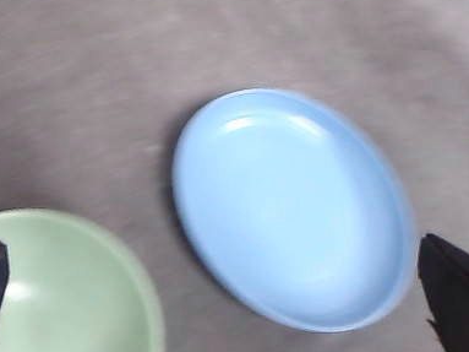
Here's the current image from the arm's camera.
Input: What is the depth gap between the gripper fingertips and the blue plate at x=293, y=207, along the approach direction only? Tell me briefly.
Output: 0.288 metres ahead.
Input: Across and up/down, how far is the green bowl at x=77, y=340 from where the TCP is pointing? Tell me briefly.
Output: 0.084 metres to the left and 0.170 metres down.
Input: Still short of the green bowl after the jaws advance 0.4 metres straight ahead? Write 1 for yes and 0 for no.
Output: 0
Input: sideways offset the blue plate vs gripper
Tell me briefly.
Output: Approximately 0.061 metres to the right.
